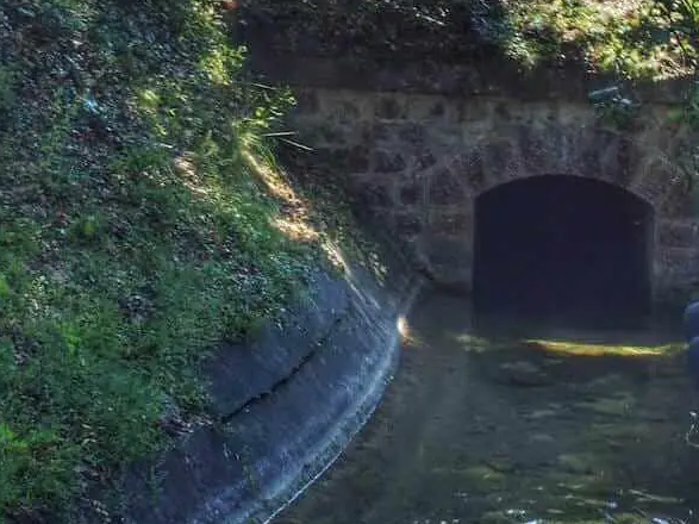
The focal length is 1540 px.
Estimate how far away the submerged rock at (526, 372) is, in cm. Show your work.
Edge pixels: (498, 372), (549, 377)
Actual size ~ 36.6 cm
Size in the image = sqrt((549 - 498)**2 + (377 - 372)**2) = 51 px
Depth = focal length * actual size / size in the image = 1540 * 36.6 / 51 = 1105.2 cm
